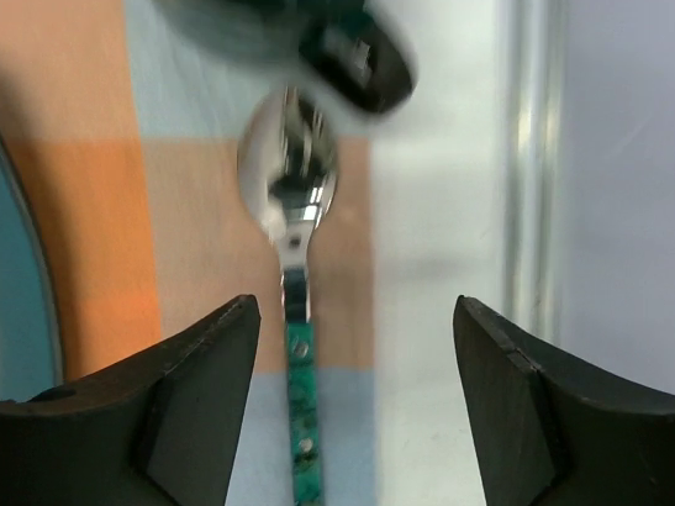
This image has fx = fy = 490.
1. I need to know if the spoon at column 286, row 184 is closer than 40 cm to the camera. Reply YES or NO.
YES
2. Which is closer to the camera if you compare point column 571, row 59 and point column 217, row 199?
Point column 217, row 199
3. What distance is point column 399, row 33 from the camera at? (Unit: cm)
21.7 cm
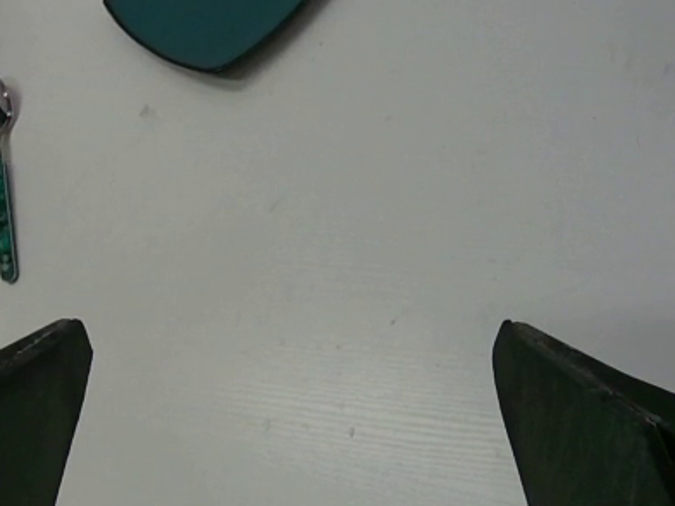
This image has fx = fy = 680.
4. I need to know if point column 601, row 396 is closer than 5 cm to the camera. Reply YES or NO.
NO
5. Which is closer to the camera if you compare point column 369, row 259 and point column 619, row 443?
Point column 619, row 443
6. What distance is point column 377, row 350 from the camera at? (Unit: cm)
39.8 cm
